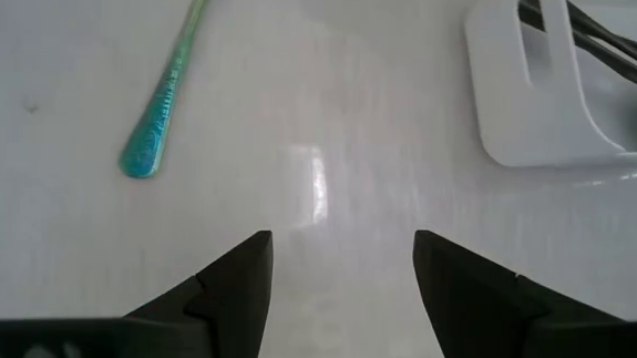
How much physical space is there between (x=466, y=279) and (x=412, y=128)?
0.173m

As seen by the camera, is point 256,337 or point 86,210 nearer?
point 256,337

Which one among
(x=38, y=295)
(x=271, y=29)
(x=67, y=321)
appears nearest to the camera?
(x=67, y=321)

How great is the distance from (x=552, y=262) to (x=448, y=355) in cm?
20.6

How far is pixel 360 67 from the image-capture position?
238 mm

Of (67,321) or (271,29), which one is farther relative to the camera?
(271,29)

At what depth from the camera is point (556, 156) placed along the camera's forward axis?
0.204m

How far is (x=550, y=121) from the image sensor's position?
19.6cm

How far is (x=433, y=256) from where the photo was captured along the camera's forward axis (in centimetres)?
9.3

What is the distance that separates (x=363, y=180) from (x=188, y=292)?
169 millimetres

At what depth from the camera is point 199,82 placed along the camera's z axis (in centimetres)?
21.3

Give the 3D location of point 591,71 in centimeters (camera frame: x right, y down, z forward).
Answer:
(20.0, -7.9, 26.9)

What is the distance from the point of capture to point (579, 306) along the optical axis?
6.6 centimetres

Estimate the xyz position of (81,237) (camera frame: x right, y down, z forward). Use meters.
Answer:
(-0.125, 0.031, 0.186)

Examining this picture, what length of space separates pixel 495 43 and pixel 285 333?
0.216 metres

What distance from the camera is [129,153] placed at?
0.195m

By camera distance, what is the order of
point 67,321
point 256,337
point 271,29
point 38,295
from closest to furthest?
1. point 67,321
2. point 256,337
3. point 38,295
4. point 271,29

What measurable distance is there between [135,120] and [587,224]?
1.009 feet

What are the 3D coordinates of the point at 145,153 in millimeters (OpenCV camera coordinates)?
(-95, -14, 196)

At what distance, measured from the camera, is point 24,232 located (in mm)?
180

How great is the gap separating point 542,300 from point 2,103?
248 millimetres

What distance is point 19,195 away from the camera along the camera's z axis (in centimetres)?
18.2

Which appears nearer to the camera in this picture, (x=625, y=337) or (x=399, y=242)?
(x=625, y=337)
